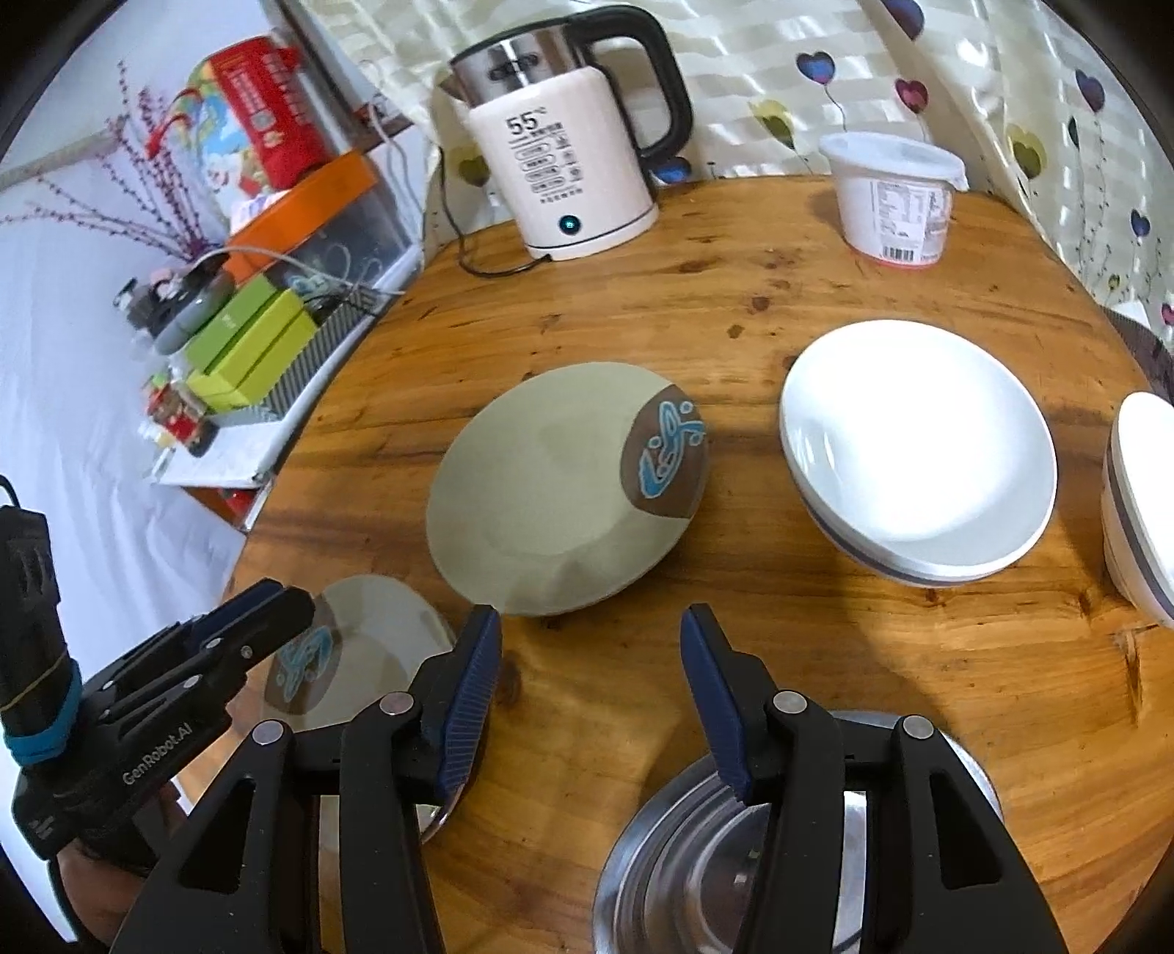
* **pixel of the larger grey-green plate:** (557,492)
